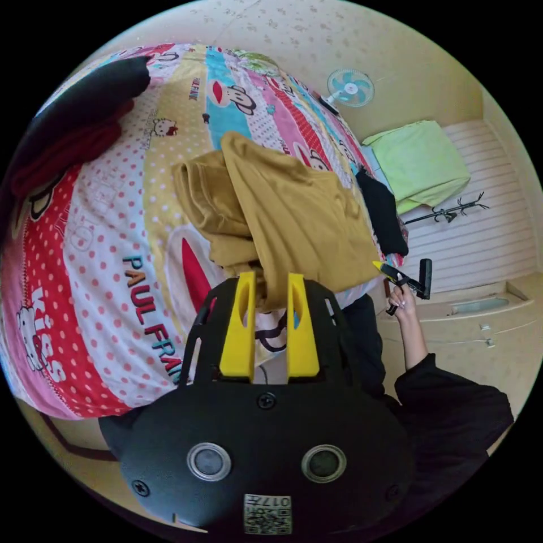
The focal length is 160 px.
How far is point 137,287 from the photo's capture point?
0.412 ft

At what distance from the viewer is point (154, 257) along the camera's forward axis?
0.143m

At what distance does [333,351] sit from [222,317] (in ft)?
0.195

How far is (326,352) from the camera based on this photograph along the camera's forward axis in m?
0.069

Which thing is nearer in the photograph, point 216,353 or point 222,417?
point 222,417

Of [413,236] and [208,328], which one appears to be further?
[413,236]

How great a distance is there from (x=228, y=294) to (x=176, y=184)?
0.595 feet

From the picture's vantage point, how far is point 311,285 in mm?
107

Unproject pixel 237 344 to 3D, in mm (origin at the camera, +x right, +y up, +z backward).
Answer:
(-17, -32, -71)

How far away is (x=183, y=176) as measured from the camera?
162mm

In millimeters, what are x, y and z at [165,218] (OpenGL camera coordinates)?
(-128, 69, -156)

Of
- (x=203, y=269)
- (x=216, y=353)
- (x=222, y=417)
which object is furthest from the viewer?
(x=203, y=269)

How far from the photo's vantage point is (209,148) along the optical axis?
205mm

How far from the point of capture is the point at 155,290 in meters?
0.139

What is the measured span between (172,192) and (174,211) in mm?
30

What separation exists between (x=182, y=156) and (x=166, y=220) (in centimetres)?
11.4

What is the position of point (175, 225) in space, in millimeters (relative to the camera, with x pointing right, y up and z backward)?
(-116, 60, -162)

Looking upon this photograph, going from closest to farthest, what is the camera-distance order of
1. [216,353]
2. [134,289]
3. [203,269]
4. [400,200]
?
[216,353] → [134,289] → [203,269] → [400,200]

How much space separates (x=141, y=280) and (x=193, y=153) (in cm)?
20.5

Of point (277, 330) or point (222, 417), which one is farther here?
point (277, 330)

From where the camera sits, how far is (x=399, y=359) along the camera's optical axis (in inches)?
33.56

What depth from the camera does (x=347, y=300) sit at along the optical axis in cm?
39.8

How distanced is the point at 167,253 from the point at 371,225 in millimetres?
714
